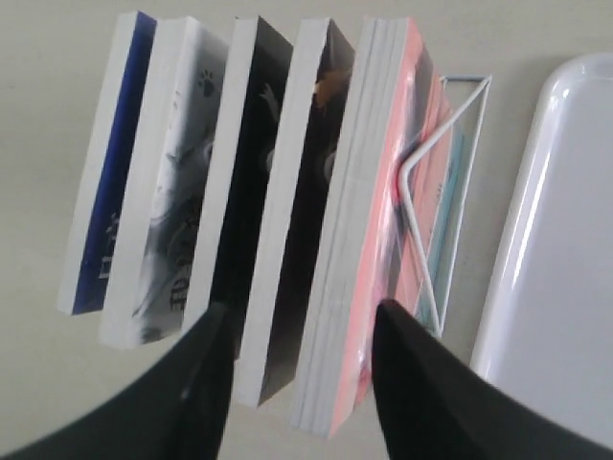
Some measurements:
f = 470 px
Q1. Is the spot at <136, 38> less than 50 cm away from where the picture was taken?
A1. yes

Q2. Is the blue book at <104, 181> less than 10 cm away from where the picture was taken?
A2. no

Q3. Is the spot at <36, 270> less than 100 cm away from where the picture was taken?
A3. yes

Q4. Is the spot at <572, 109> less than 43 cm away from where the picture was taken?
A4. yes

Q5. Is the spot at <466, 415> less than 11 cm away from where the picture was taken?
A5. yes

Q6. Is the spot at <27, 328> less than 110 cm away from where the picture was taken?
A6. yes

